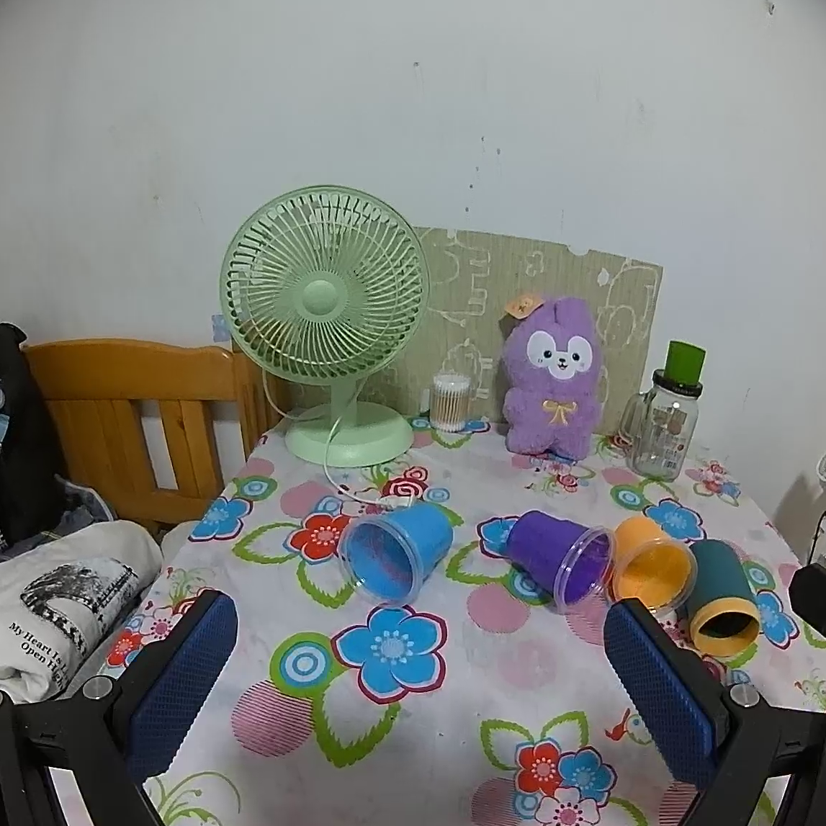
Q: Suppose the lens is sharp at the distance of the purple cup @ (567, 557). Is the green lid blurry from being in front of the focus or behind the focus?
A: behind the focus
Q: Interpolating halfway from the purple cup @ (567, 557) toward the green desk fan, is the new point to the right or left of where you started?
A: left
Q: Suppose the image is mirrored across its vertical midline. Is the green lid then right or left of centre?
A: left
Q: A mislabeled point sits on the green desk fan although it was supposed to mark the purple cup @ (567, 557). Is the mistake an offset to the left or right?
A: left
Q: If the green lid and the purple cup @ (567, 557) were slid sideways until both sat on one line of sight from the camera, which would be hidden behind the other, the purple cup @ (567, 557) or the green lid?
A: the green lid
Q: Looking from the camera, where would a wedge on the green lid stop it from drifting sideways into the blue cup @ (419, 535), right or left?
A: left
